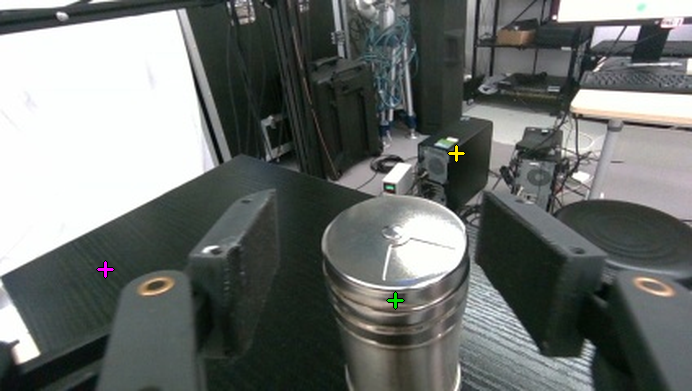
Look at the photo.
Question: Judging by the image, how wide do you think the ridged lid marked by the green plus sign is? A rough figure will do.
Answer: 4 cm

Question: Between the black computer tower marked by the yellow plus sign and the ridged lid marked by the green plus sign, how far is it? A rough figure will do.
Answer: 155 cm

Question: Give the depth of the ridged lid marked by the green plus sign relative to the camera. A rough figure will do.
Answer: 9 cm

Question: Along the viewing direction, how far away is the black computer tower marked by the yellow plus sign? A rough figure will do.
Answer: 154 cm

